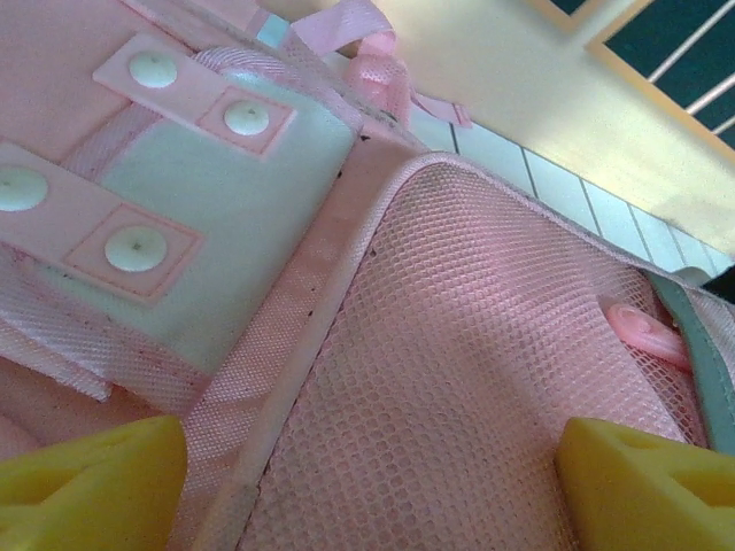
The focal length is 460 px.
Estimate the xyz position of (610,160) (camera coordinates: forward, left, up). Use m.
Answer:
(0.485, -0.264, 0.127)

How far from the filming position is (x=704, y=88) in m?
0.413

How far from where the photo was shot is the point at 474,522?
80 mm

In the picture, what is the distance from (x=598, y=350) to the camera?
11.3 cm

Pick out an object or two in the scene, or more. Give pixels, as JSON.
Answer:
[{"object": "mesh panel", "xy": [459, 346]}]

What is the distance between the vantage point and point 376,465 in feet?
0.263

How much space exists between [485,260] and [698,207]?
0.620 m

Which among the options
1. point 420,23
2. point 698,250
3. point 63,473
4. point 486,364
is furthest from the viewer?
point 698,250

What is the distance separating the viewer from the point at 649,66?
0.385 metres

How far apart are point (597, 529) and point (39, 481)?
0.313ft

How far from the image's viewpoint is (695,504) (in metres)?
0.061

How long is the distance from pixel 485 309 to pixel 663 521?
5.1 cm

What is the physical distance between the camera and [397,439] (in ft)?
0.275

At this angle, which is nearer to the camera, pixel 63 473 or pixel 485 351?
pixel 63 473

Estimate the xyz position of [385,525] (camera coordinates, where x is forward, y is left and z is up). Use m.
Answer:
(0.076, -0.003, -0.041)

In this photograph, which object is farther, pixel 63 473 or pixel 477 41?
pixel 477 41

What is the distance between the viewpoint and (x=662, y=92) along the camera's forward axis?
411mm

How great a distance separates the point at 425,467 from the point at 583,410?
0.044 m
